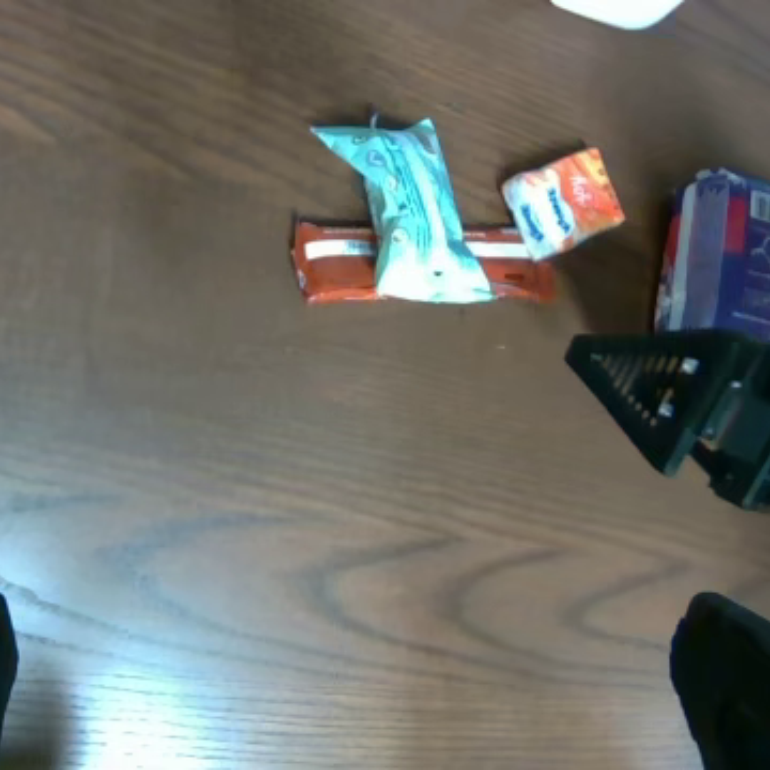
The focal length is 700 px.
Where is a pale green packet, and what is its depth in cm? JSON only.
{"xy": [430, 270], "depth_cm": 37.8}
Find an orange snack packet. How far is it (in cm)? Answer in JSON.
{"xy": [336, 249], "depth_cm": 40.3}
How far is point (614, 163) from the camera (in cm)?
48.7
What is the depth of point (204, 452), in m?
0.399
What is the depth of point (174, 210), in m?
0.392
